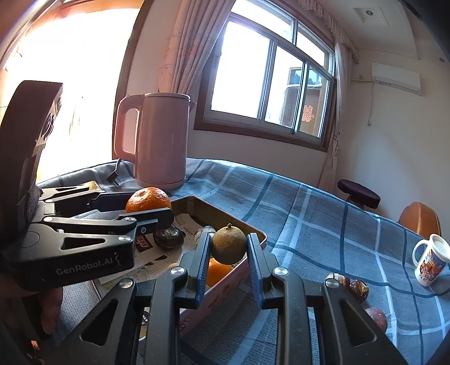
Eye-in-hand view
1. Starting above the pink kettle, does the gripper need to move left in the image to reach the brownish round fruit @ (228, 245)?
No.
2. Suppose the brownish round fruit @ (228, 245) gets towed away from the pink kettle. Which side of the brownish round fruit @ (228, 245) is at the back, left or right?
Left.
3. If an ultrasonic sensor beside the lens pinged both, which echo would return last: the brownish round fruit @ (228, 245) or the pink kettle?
The pink kettle.
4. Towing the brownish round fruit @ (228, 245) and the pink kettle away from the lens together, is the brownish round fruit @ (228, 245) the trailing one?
Yes.
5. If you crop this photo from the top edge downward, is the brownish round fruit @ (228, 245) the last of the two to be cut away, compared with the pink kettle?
Yes.
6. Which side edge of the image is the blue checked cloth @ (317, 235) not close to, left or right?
Left.
